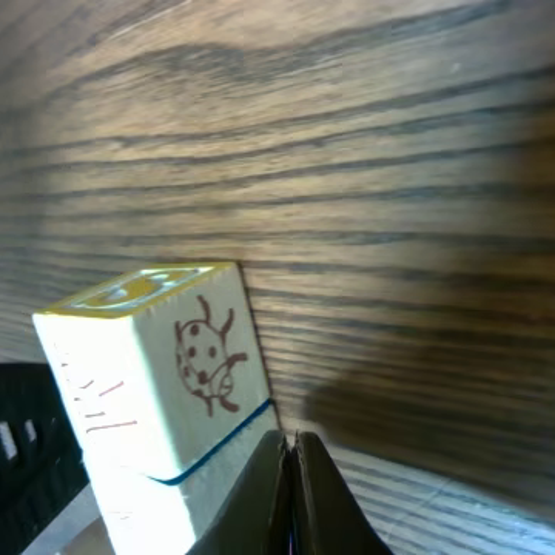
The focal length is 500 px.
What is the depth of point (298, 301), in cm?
9.4
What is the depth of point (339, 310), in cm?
9.0
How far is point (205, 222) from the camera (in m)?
0.102
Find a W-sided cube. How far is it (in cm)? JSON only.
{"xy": [150, 347], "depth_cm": 8.2}
